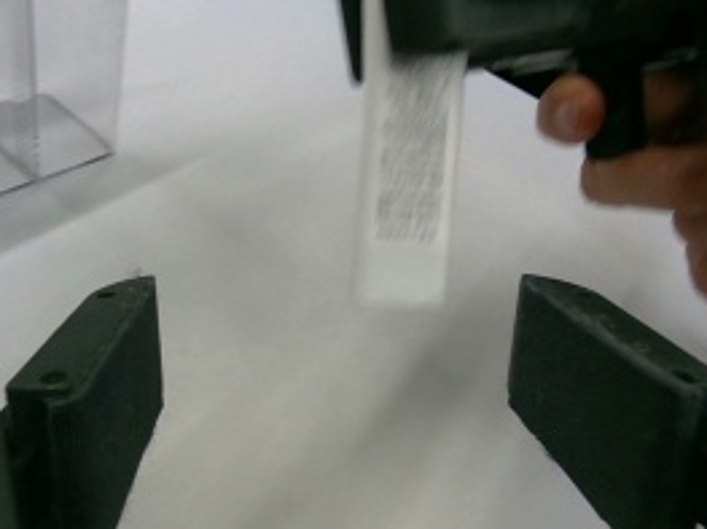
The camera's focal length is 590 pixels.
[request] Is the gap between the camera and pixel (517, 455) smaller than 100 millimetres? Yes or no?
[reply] no
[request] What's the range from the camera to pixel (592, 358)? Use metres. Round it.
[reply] 0.08
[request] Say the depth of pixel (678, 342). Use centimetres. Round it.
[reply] 30
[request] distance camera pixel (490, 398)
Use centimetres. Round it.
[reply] 23
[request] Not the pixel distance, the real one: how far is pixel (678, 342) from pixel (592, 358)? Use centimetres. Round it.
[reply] 25
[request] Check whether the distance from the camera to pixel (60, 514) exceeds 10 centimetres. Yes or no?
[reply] no
